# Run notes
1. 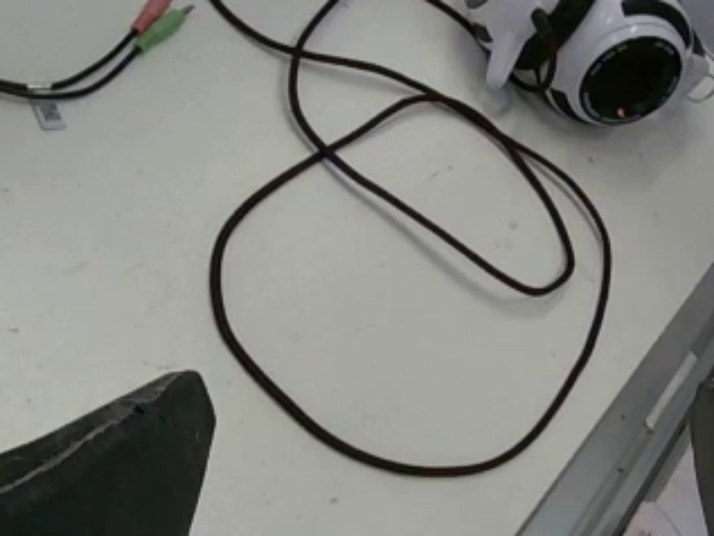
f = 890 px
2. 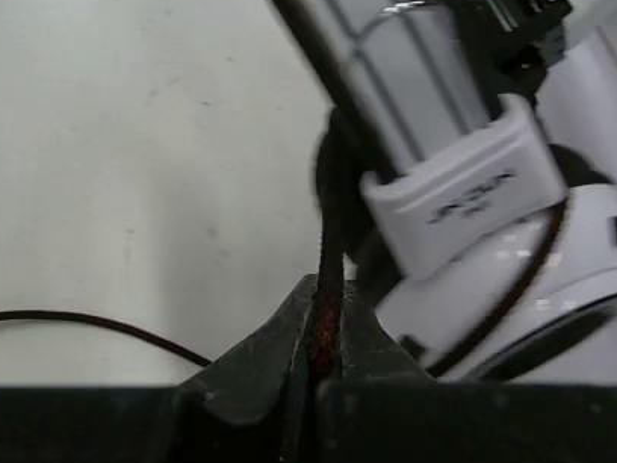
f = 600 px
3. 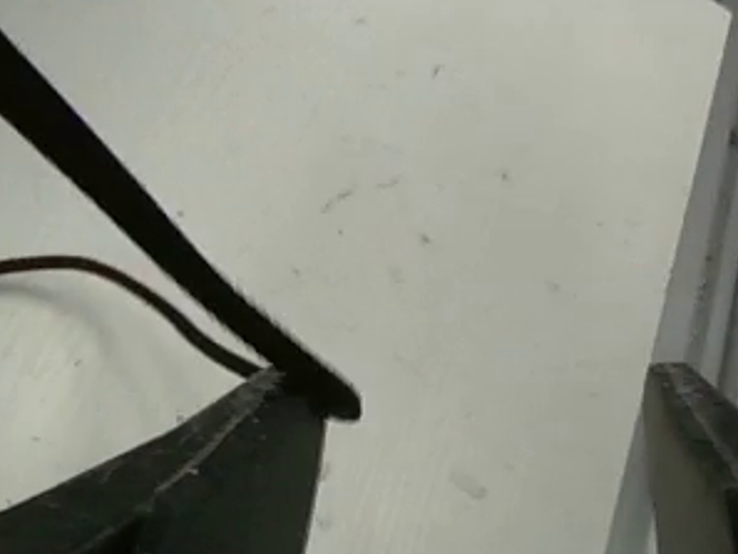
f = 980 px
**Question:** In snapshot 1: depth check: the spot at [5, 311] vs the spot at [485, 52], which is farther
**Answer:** The spot at [485, 52]

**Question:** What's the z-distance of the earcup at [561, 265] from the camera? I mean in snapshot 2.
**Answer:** 158 millimetres

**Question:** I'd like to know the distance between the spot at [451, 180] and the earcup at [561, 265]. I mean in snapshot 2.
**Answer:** 45 millimetres

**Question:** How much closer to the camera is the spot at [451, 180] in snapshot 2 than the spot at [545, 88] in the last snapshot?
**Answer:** 293 millimetres

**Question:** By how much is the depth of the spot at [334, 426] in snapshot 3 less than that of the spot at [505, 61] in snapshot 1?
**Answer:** 198 millimetres

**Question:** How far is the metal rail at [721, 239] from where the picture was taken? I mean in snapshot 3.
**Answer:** 439 millimetres

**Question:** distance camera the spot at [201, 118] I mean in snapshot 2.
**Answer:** 405 millimetres

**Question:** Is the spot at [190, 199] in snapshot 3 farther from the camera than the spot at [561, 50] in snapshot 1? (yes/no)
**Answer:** No

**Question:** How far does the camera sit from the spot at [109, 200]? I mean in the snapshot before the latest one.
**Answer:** 348 millimetres

